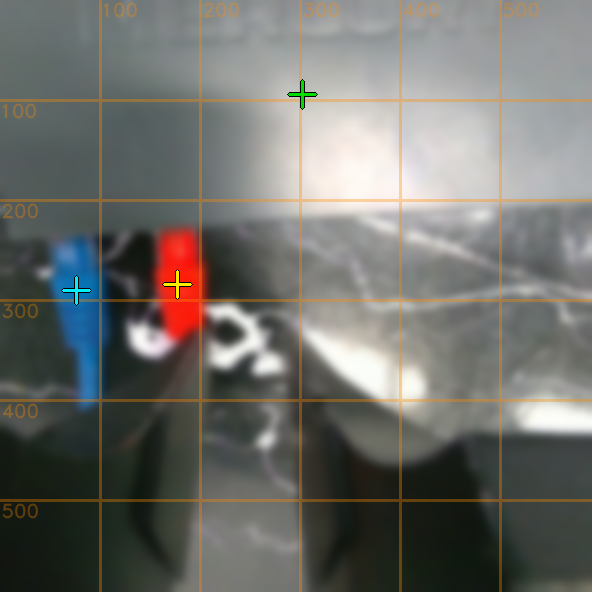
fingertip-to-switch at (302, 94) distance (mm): 71
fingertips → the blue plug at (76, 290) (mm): 51
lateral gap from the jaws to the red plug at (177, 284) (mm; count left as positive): +19
